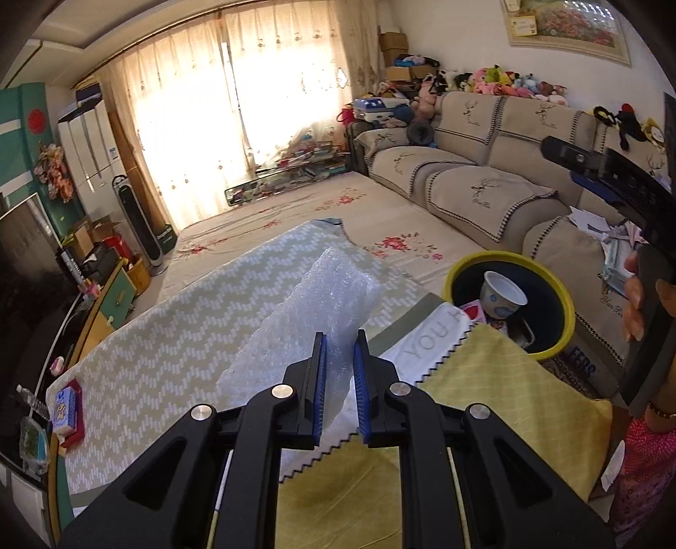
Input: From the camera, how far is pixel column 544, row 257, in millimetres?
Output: 753 millimetres or so.
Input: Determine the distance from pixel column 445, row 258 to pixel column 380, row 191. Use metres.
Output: roughly 0.956 metres
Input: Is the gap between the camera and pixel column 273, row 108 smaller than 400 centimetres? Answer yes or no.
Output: Yes
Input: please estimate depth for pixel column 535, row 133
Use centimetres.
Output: That's 101.8 centimetres.
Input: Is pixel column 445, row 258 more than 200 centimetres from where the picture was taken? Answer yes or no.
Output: No
